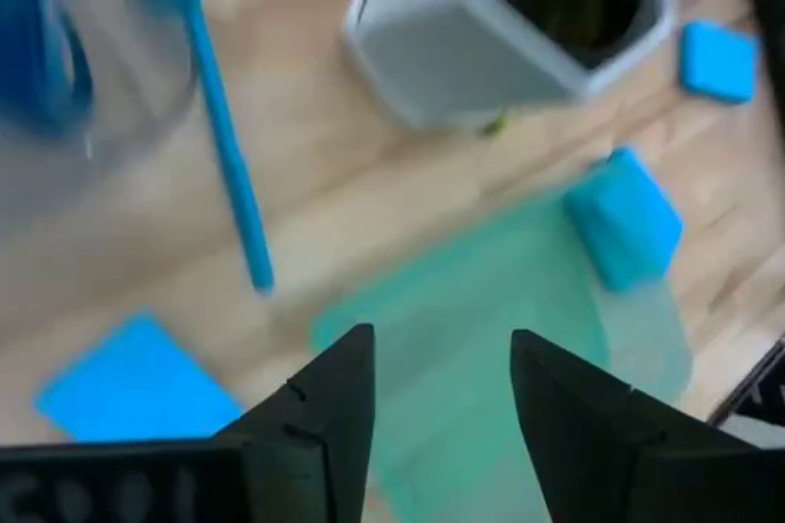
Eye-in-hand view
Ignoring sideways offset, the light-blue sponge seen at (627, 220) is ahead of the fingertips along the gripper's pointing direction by 27 cm.
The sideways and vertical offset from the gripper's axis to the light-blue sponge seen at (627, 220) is 17 cm right and 4 cm down.
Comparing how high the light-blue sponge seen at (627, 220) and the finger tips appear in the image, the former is higher.
